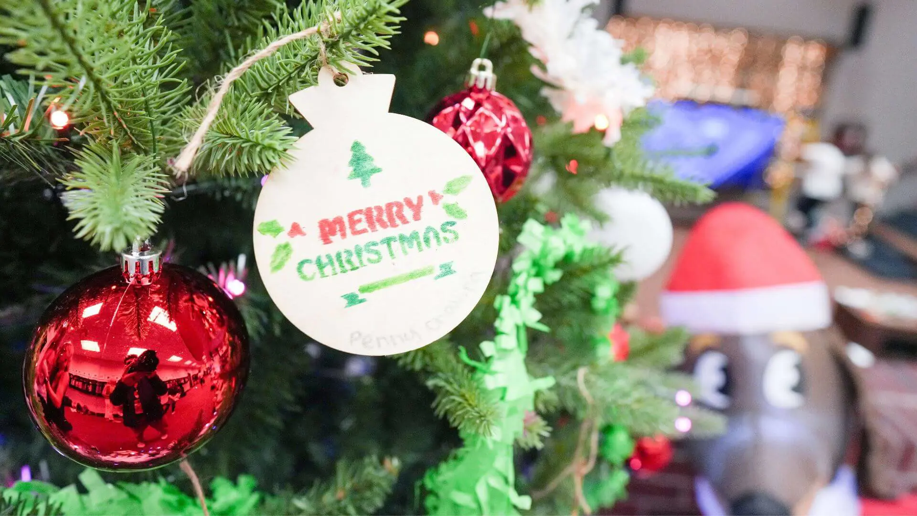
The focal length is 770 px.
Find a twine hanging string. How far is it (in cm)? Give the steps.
Location: (226, 84)
Edge pixels: (172, 164), (339, 13)
Span in pixels = √((339 - 172)² + (164 - 13)²) = 225 px
Physical span ≈ 7.8 cm
Depth = focal length · physical span / span in pixels = 770 · 7.8 / 225 = 26.7 cm
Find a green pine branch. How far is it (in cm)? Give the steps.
Location: (606, 168)
Edge pixels: (538, 159), (712, 194)
Span in pixels = √((712 - 538)² + (194 - 159)²) = 177 px
Physical span ≈ 9.7 cm
Depth = focal length · physical span / span in pixels = 770 · 9.7 / 177 = 42.2 cm
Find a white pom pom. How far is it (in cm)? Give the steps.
Location: (634, 231)
Edge pixels: (617, 188), (651, 274)
Span in pixels = √((651 - 617)² + (274 - 188)²) = 92 px
Physical span ≈ 5.8 cm
Depth = focal length · physical span / span in pixels = 770 · 5.8 / 92 = 48.5 cm
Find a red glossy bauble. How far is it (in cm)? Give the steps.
Location: (137, 368)
Edge pixels: (32, 412), (243, 322)
Span in pixels = √((243 - 32)² + (412 - 322)²) = 229 px
Physical span ≈ 8.3 cm
Depth = focal length · physical span / span in pixels = 770 · 8.3 / 229 = 27.9 cm
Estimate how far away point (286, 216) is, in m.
0.29
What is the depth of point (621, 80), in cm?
38.2
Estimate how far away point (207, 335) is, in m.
0.28
